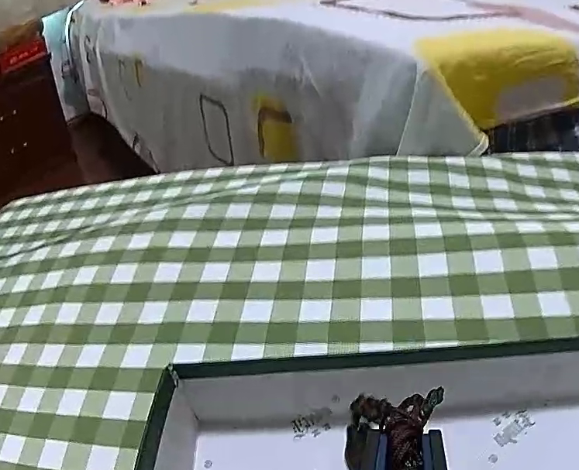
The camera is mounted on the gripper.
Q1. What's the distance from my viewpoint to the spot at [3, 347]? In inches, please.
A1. 9.7 in

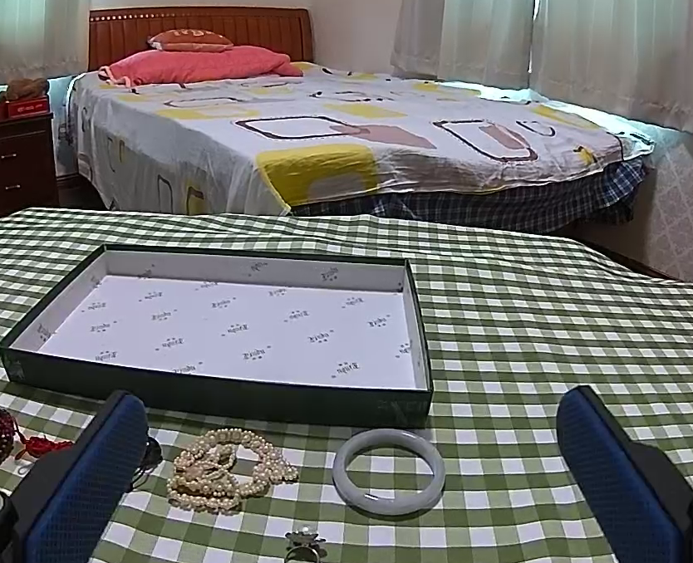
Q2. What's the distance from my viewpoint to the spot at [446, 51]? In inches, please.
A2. 79.2 in

